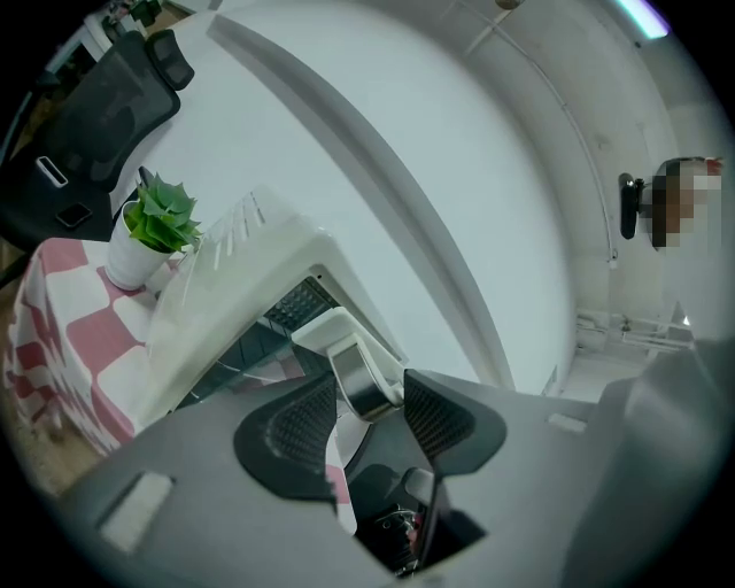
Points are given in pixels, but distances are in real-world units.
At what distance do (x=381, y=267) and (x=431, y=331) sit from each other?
410 millimetres

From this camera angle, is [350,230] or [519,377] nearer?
[350,230]

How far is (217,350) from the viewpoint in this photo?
0.293 feet

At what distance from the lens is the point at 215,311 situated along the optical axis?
81 millimetres

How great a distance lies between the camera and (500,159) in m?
0.733

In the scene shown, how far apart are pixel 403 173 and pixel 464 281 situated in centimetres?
55.2

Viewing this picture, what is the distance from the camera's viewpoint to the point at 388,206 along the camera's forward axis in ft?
2.328

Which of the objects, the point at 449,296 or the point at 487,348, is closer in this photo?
the point at 449,296

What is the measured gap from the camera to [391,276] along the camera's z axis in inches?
29.10

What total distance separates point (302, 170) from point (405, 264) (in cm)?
59.3

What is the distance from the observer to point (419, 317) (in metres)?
0.798

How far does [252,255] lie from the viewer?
9.1cm

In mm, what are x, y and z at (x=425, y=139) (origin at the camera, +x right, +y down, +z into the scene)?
(247, -652, 579)

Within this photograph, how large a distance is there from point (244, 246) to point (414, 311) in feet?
2.489

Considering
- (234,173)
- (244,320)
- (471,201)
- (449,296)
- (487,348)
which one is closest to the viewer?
(244,320)

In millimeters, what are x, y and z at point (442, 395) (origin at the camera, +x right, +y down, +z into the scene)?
(29, 41, 59)

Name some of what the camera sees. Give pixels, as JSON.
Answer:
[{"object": "white door handle", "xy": [351, 338]}]

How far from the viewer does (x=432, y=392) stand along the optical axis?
2.57 inches
